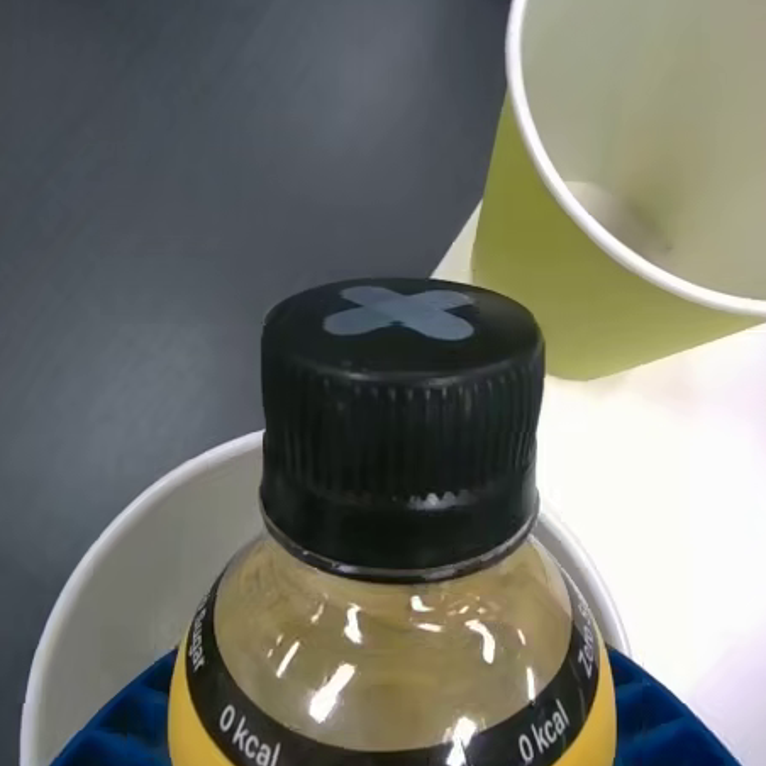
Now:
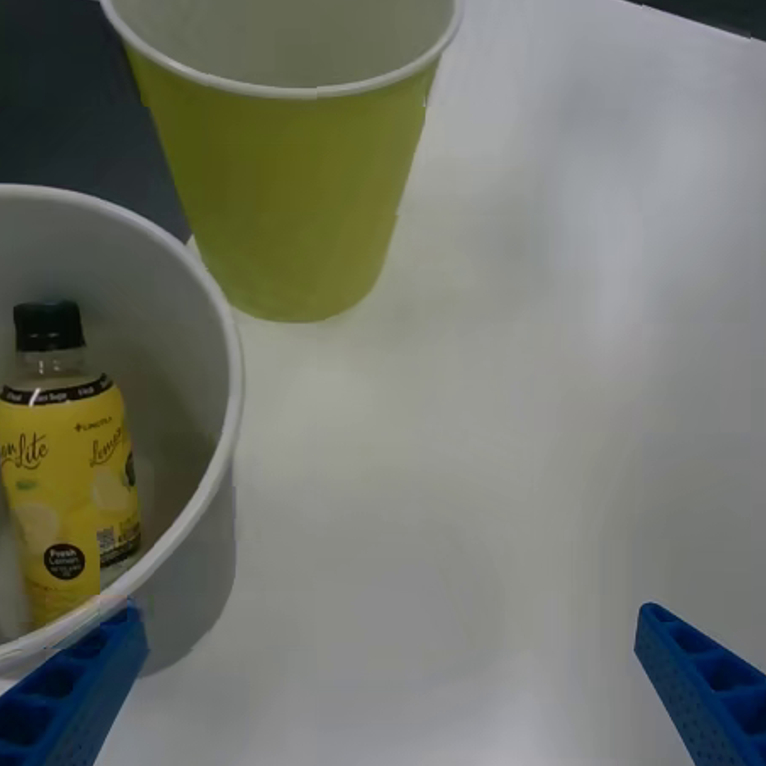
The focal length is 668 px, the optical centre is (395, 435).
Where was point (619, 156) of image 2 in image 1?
out of view
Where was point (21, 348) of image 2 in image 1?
[344, 533]
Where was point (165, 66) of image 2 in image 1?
[587, 232]
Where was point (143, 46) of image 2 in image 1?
[564, 193]
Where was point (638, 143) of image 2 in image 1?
out of view
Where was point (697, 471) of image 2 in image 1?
out of view
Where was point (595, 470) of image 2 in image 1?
out of view
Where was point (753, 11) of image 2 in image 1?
out of view
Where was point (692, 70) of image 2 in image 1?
out of view
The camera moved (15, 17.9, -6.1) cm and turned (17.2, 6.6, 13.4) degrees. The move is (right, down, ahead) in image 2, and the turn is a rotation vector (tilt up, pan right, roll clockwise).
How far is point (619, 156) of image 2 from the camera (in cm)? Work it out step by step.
In image 1: out of view, so can't triangulate
Depth ≈ 69.3 cm
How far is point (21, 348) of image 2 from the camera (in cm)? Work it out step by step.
In image 1: (344, 533)
Lens distortion: small
Corrected for the turn = (344, 533) rotated by (-17.2, -6.6, -13.4) degrees = (309, 776)
Shift in y = 776 - 348 = 428 px
Pixels from centre = 776 - 435 = 341 px
Depth = (focal length · move down - pixels from centre · move ahead) / shift = (668 · 17.9 - 341 · (-6.1)) / 428 = (11957.2 - (-2080.1)) / 428 = 14037.3 / 428 = 32.8 cm
